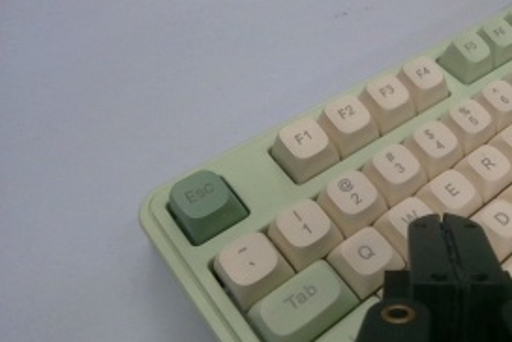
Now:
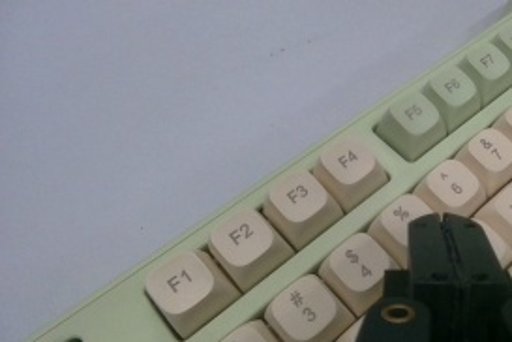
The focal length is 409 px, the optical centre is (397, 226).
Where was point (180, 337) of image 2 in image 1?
[297, 182]
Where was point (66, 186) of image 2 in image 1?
[170, 100]
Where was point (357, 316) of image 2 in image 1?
[431, 178]
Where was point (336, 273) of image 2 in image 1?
[418, 144]
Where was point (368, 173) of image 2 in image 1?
[438, 84]
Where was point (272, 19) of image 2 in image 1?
out of view
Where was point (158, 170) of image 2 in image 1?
[246, 93]
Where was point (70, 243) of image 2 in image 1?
[177, 139]
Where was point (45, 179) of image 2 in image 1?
[152, 93]
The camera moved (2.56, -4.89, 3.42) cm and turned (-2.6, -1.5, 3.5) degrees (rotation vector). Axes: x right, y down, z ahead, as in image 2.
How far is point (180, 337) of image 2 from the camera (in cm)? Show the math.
Match in image 1: (297, 182)
Lens distortion: small
With the camera's turn undone = (297, 182) rotated by (2.6, 1.5, -3.5) degrees = (305, 169)
Parallax in y = 169 - 337 = -168 px
Pixels from centre = 169 - 226 = -57 px
Depth = (focal length × move down - pixels from centre × move ahead) / parallax = (409 × (-4.89) - (-57) × 3.42) / (-168) = (-2000.01 - (-194.94)) / (-168) = -1805.07 / (-168) = 10.7 cm
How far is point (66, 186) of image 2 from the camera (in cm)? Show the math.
Match in image 1: (170, 100)
Lens distortion: small
With the camera's turn undone = (170, 100) rotated by (2.6, 1.5, -3.5) degrees = (173, 95)
Parallax in x = 173 - 66 = 107 px
Pixels from centre = 173 - 397 = -224 px
Depth = (focal length × move right - pixels from centre × move ahead) / parallax = (409 × 2.56 - (-224) × 3.42) / 107 = (1047.04 - (-766.08)) / 107 = 1813.12 / 107 = 16.9 cm
